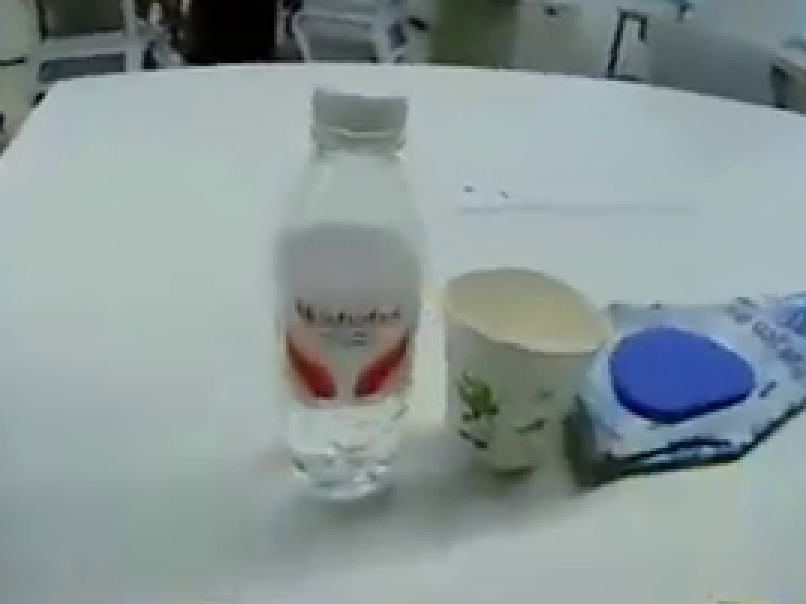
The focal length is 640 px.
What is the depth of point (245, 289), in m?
0.39
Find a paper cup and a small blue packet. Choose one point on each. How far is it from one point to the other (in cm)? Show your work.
Paper cup: pixel (521, 332), depth ≈ 27.7 cm
Small blue packet: pixel (693, 383), depth ≈ 36.7 cm
Difference in the image plane ≈ 11.4 cm
Depth difference = 36.7 - 27.7 = 9.0 cm
Distance = √(difference in the image plane² + depth difference²) = √(11.4² + 9.0²) = 14.5 cm
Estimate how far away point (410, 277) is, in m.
0.22
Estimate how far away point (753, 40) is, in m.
2.70
